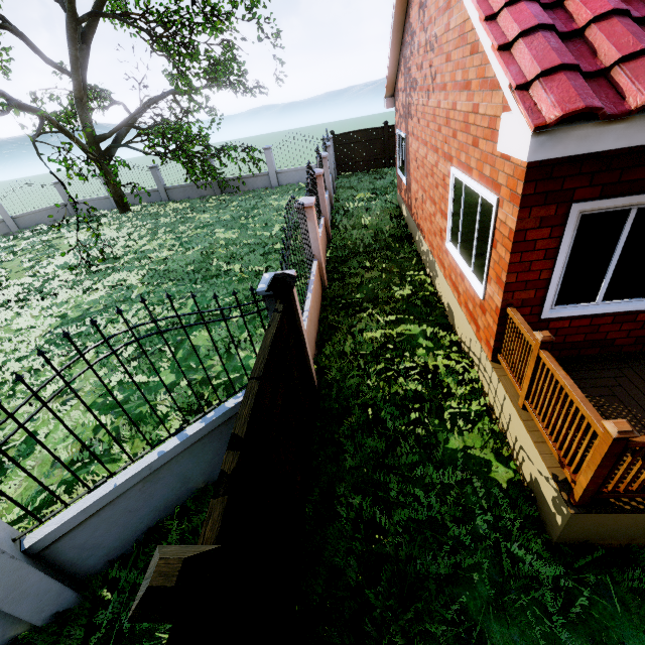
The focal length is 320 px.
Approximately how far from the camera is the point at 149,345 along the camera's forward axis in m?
7.62

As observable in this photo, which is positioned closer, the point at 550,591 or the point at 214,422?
the point at 550,591

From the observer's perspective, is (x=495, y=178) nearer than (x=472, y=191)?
Yes

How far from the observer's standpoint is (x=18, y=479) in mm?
5035

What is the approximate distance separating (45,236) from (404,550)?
24887 mm

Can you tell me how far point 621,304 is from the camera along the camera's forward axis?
3.87 m

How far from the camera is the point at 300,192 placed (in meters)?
17.2

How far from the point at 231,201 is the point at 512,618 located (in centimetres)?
1977

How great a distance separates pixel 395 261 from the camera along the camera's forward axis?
916 centimetres

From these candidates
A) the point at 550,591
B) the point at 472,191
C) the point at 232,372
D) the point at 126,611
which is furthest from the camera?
the point at 232,372

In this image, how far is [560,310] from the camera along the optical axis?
3963 millimetres

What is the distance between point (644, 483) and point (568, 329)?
77.0 inches

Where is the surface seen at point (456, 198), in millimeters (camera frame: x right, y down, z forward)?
(2245, -2093, 5422)

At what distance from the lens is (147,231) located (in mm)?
15977

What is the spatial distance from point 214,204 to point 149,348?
13527 mm

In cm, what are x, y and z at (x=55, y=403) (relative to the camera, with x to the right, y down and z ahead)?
(-542, 165, 655)

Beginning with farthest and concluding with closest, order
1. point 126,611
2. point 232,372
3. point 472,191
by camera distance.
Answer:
1. point 232,372
2. point 472,191
3. point 126,611

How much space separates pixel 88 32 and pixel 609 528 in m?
25.9

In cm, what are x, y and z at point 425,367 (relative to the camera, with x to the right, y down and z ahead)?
(180, 78, 561)

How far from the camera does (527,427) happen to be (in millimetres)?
3615

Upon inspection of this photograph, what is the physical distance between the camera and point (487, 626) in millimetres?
2896

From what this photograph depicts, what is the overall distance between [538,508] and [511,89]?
13.4ft

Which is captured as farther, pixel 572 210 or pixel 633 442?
pixel 572 210
